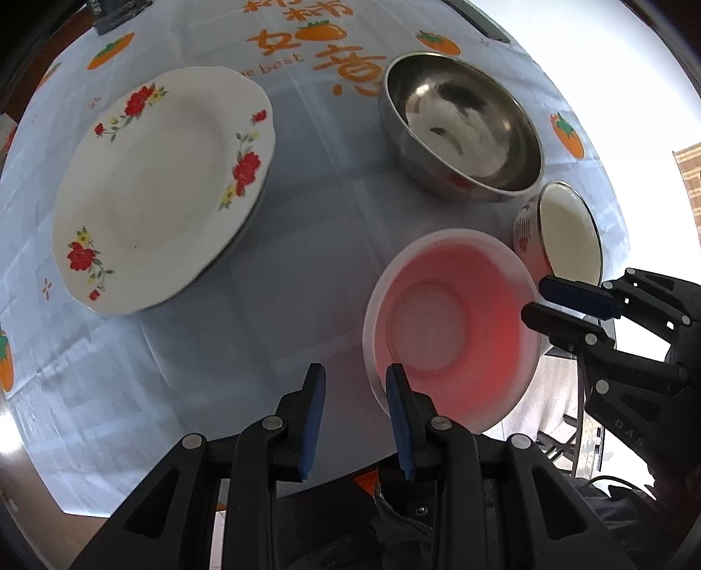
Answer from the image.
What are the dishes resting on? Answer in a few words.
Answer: A pale tablecloth with orange prints
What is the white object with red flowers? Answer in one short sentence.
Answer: It is a plate with a floral pattern.
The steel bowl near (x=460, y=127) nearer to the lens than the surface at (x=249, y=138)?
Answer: no
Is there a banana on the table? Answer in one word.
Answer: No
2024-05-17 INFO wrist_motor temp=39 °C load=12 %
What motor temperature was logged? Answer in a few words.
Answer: 39 °C
